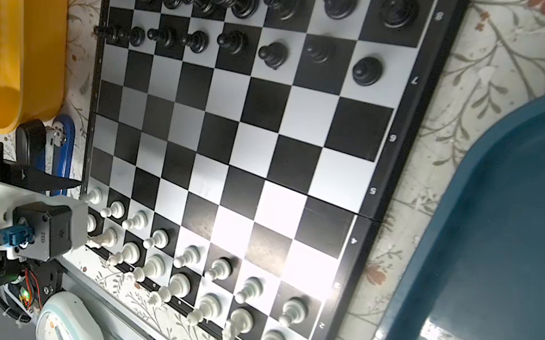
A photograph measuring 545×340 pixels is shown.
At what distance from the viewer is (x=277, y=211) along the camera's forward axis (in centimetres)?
29.8

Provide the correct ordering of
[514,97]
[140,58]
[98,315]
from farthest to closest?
[98,315]
[140,58]
[514,97]

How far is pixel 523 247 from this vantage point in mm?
260

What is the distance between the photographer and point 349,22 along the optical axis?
26.8 centimetres

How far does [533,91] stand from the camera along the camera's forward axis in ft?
0.839

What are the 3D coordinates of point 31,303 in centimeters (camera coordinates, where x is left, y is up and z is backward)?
(33.0, -17.5, -45.8)

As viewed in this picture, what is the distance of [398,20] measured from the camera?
0.812 ft

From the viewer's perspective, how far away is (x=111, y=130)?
0.357 m

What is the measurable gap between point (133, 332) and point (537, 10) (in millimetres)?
394

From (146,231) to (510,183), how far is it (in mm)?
261

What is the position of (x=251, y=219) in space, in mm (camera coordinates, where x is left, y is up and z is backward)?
(19, -36, -306)

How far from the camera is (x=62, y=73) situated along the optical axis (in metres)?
0.390

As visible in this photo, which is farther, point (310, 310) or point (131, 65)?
point (131, 65)

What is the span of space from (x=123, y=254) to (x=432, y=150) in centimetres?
25.9

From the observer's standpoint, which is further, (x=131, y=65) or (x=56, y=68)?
(x=56, y=68)

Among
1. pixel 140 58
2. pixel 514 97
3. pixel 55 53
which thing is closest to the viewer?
pixel 514 97

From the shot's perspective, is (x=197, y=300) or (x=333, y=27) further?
(x=197, y=300)

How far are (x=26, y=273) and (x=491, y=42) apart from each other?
52.3cm

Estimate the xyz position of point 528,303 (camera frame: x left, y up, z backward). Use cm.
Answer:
(-13.1, -6.9, -26.2)

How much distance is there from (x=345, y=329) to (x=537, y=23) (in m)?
0.200

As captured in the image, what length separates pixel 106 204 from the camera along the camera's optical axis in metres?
0.370

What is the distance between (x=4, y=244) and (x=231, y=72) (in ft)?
0.650

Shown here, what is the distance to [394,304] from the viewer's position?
0.224 meters
